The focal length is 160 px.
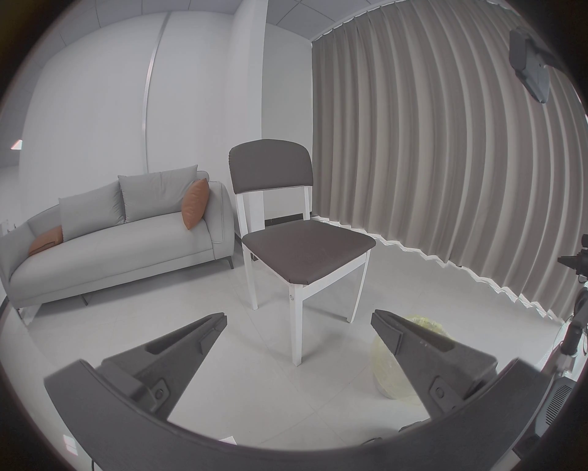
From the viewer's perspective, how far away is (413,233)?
1.33m

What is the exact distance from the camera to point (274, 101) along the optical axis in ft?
5.34

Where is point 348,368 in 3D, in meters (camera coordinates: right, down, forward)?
(0.209, 0.511, 0.486)

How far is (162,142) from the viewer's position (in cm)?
116.9

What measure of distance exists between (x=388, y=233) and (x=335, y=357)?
1409 millimetres

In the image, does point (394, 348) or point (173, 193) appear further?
point (173, 193)

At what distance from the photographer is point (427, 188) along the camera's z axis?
1151mm

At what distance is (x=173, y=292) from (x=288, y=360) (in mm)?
838

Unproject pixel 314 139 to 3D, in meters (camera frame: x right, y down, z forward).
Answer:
(0.307, -1.423, 2.111)

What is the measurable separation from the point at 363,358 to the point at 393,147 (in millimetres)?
1757

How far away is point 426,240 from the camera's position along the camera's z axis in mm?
1252

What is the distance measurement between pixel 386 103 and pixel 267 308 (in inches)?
82.93

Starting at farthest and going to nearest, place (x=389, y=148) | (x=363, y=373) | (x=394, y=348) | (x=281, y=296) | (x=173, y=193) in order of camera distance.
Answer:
(x=389, y=148), (x=173, y=193), (x=281, y=296), (x=363, y=373), (x=394, y=348)

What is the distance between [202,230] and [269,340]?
0.77 meters

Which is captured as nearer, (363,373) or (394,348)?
(394,348)

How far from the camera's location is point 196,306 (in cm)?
77.3

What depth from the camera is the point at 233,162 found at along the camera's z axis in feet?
1.78

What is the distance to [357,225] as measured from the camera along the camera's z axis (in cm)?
189.4

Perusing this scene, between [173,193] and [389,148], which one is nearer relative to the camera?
[173,193]

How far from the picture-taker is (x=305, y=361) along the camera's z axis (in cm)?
52.9

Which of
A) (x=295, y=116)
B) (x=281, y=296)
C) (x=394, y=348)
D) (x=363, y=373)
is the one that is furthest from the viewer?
(x=295, y=116)

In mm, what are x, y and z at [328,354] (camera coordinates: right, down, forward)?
(142, 484, 553)

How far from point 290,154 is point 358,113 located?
5.035 ft
